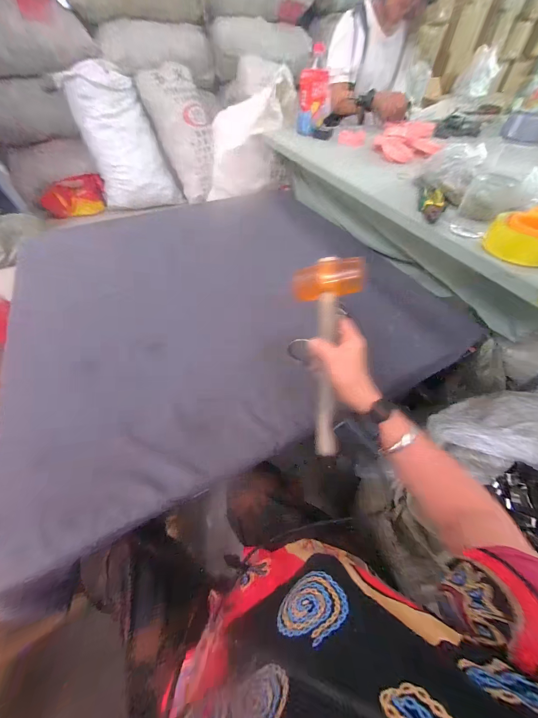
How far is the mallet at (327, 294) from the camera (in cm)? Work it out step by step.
Edges: (350, 257), (319, 456)
Actual size ≈ 30.5 cm
Size in pixels = √((350 - 319)² + (456 - 257)²) = 201 px
Focal length ≈ 250 px
Distance from the camera = focal length × actual size / size in pixels = 250 × 30.5 / 201 = 37.9 cm
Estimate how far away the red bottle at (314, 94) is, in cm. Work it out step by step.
Edges: (316, 42), (311, 134)
Actual size ≈ 31.5 cm
Size in pixels = √((316 - 311)² + (134 - 42)²) = 92 px
Distance from the camera = focal length × actual size / size in pixels = 250 × 31.5 / 92 = 85.6 cm
